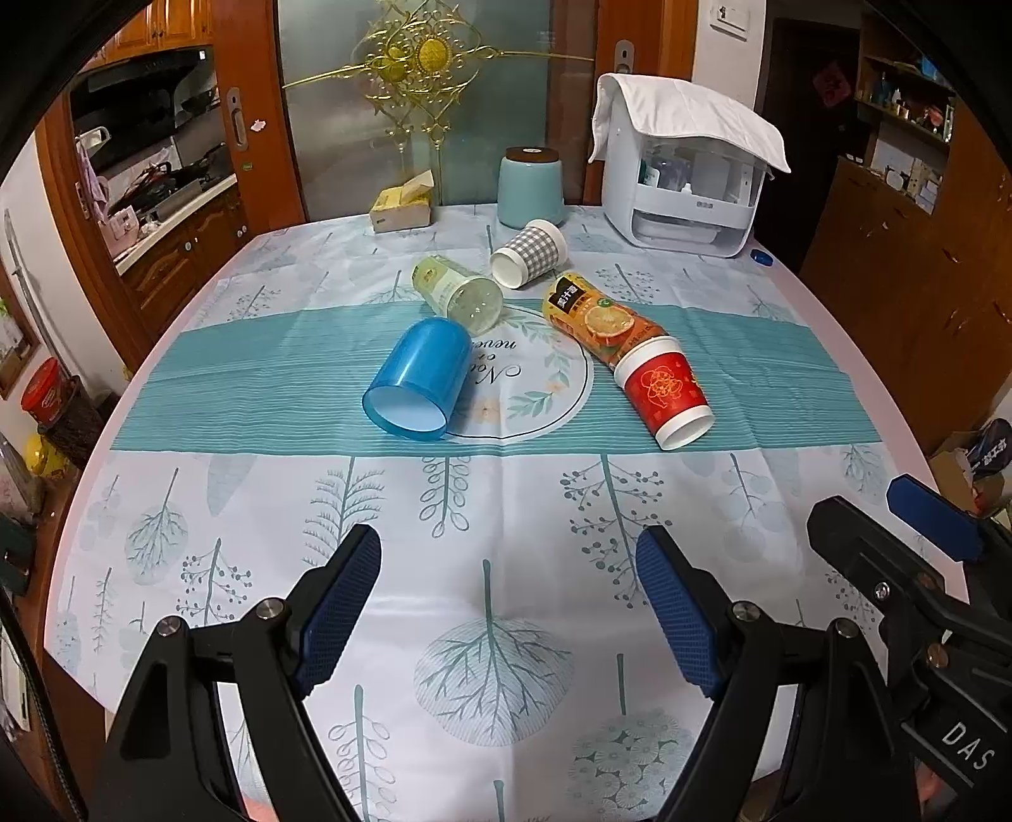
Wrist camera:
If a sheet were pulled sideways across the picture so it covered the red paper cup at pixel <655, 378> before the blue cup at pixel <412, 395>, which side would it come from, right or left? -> Right
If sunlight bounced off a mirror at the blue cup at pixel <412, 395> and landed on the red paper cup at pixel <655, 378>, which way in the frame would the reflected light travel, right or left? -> Right
